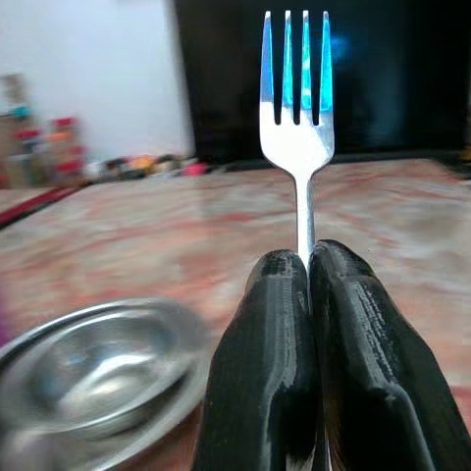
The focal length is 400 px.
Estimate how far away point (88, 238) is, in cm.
65.9
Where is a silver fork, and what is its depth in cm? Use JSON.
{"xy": [300, 149], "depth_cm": 12.1}
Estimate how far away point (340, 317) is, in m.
0.067
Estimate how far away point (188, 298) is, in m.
0.432
